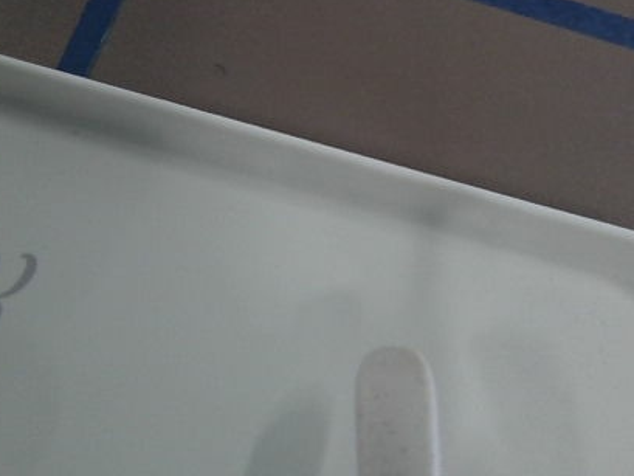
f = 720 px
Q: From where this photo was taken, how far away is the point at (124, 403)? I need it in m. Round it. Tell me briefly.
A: From where the picture was taken, the point at (124, 403) is about 0.20 metres away.
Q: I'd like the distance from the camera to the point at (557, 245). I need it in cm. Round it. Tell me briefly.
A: Along the camera's viewing axis, the point at (557, 245) is 20 centimetres out.
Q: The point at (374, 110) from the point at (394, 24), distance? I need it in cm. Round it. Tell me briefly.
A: The point at (374, 110) and the point at (394, 24) are 3 centimetres apart.
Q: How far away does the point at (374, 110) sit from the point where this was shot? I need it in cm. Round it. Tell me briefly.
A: Seen from the camera, the point at (374, 110) lies at a depth of 21 centimetres.
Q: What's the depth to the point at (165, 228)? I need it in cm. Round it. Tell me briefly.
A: The point at (165, 228) has a depth from the camera of 20 centimetres.
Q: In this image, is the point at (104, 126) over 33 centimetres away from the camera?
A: No.
